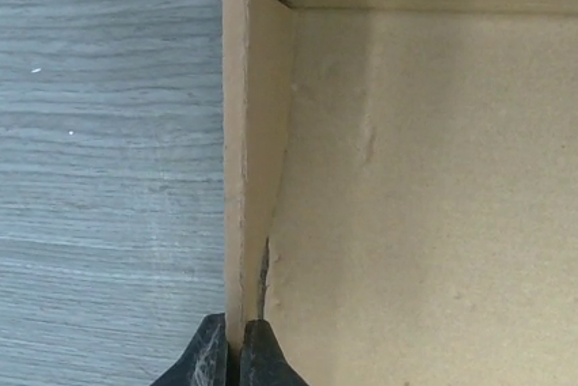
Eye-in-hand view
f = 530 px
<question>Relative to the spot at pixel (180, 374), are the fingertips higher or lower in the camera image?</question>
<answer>Higher.</answer>
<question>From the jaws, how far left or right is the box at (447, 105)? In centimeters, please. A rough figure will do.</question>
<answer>6 centimeters right.</answer>
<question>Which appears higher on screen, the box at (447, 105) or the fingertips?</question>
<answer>The box at (447, 105).</answer>
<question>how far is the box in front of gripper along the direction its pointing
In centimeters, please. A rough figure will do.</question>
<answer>4 centimeters.</answer>
